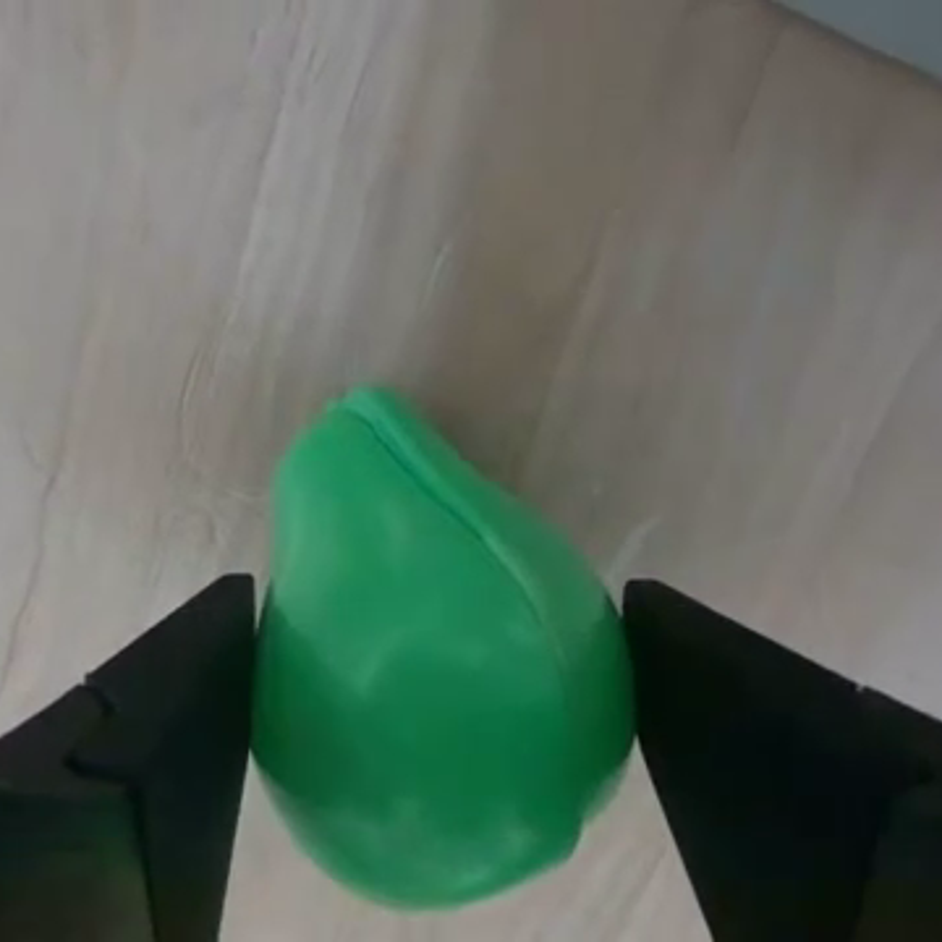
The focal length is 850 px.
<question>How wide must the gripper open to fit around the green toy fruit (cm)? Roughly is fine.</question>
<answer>5 cm</answer>
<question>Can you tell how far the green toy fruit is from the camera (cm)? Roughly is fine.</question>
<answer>9 cm</answer>
